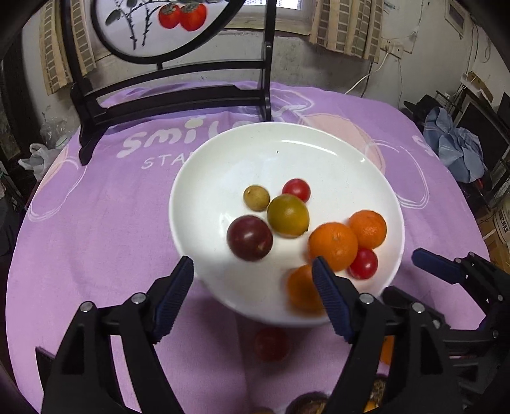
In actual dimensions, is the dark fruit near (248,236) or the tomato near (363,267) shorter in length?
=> The tomato
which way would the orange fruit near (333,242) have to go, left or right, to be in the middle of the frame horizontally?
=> Left
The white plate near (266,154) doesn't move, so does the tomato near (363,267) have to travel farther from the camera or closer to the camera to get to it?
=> Farther
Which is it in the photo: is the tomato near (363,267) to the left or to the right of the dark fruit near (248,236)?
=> Right
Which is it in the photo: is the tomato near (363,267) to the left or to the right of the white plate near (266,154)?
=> Right
